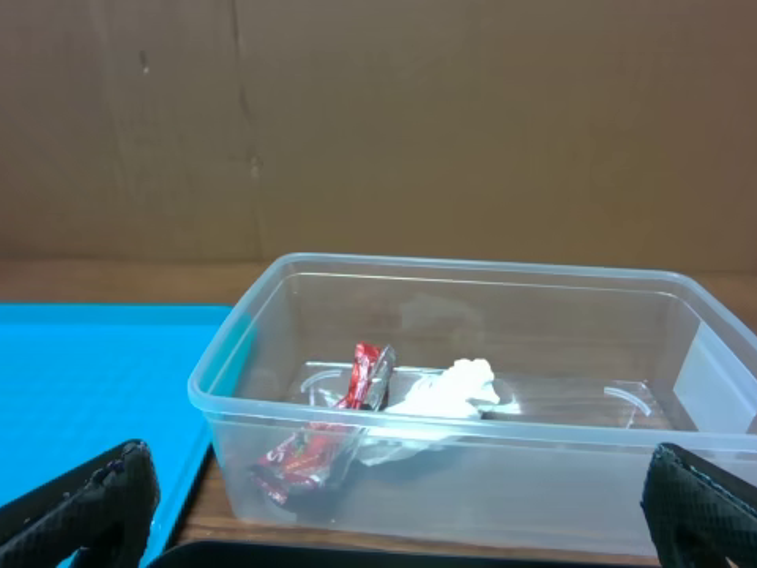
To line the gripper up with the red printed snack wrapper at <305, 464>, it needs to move 2.0 inches left.
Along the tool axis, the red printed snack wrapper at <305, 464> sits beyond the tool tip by 5.3 inches.
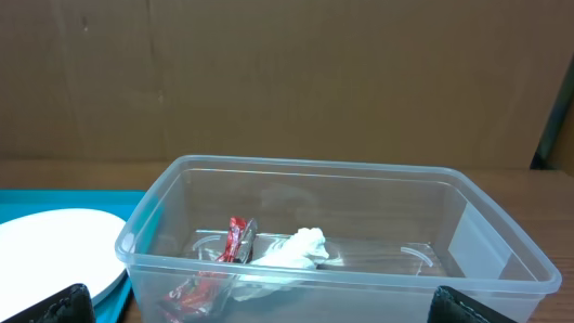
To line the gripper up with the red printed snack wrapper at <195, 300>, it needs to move 2.0 inches left.
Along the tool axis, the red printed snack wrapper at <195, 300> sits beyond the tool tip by 5.3 inches.
